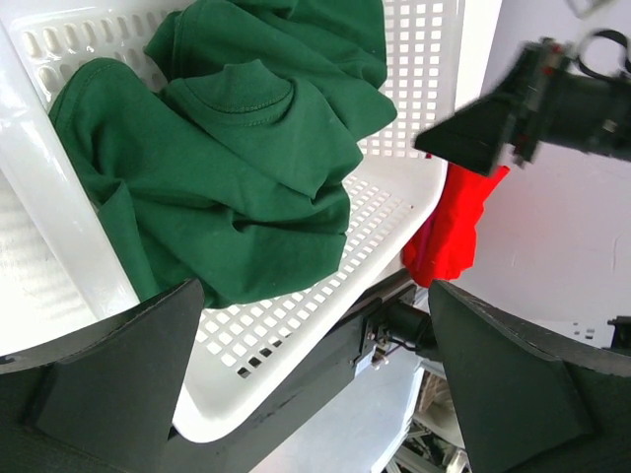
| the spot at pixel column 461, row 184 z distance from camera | 616 mm. |
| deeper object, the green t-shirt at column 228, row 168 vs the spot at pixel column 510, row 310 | The spot at pixel column 510, row 310. |
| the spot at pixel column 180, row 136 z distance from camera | 215 mm. |
